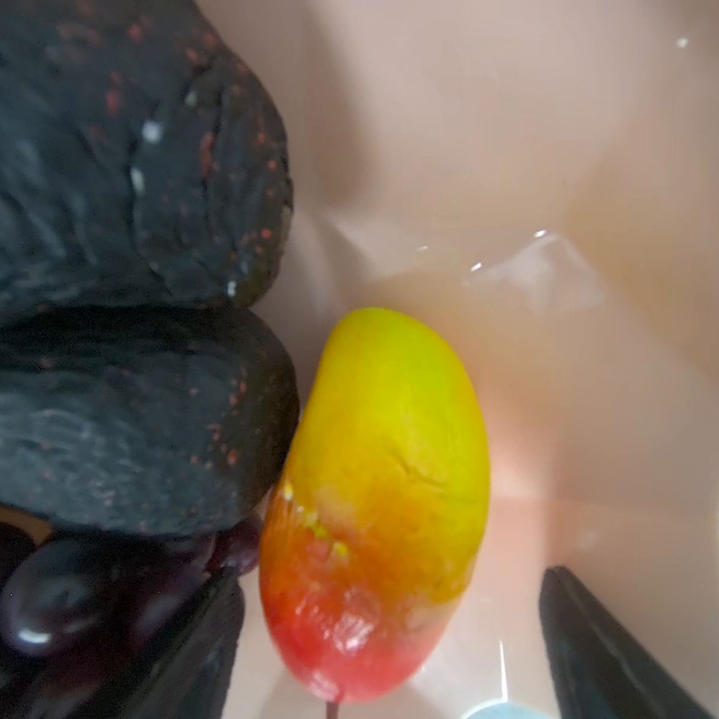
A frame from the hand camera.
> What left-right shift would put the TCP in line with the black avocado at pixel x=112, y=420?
left by 4.7 cm
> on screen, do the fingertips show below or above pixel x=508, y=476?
below
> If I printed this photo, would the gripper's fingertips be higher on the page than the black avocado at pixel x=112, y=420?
no
